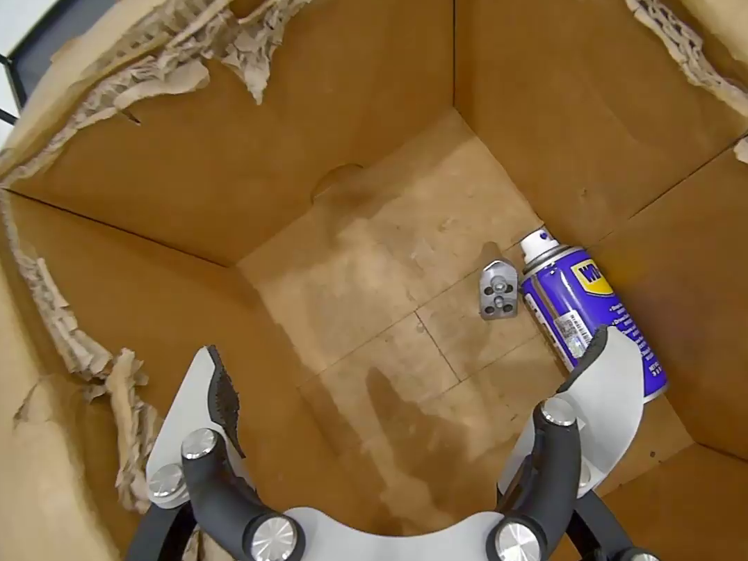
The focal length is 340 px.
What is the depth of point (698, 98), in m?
0.09
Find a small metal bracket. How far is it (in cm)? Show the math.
Position in the image: (499, 298)
Edges: (479, 288), (518, 288)
Apparent size = 518 − 479 = 39 px
Real size ≈ 2.5 cm
Depth = focal length × real size ÷ apparent size = 340 × 2.5 ÷ 39 = 21.8 cm
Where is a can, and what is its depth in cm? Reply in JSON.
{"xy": [580, 301], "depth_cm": 18.3}
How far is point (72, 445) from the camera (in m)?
0.11
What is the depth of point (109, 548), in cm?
10.1
